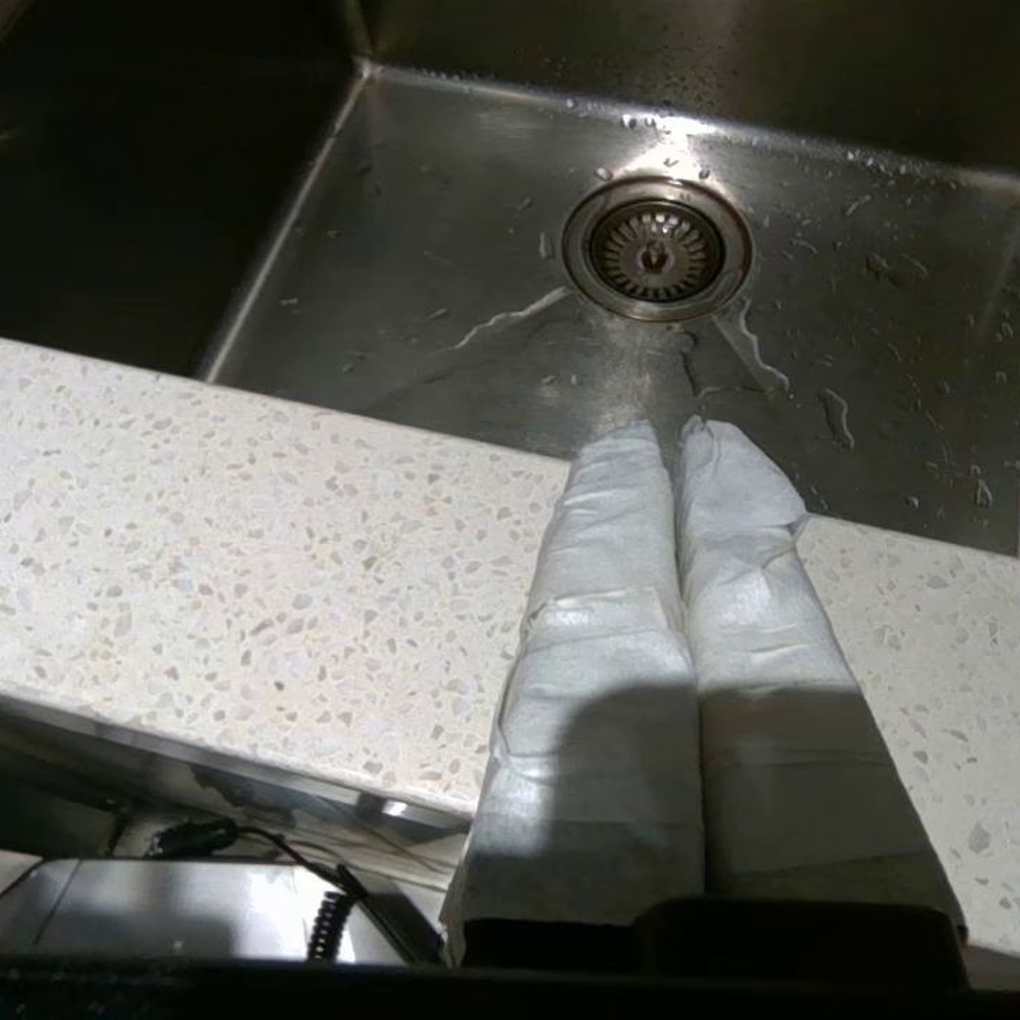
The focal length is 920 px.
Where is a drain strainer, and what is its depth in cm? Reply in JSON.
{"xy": [656, 235], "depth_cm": 61.4}
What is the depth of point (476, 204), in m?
0.627
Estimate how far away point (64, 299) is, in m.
0.434
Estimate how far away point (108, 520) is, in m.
0.255
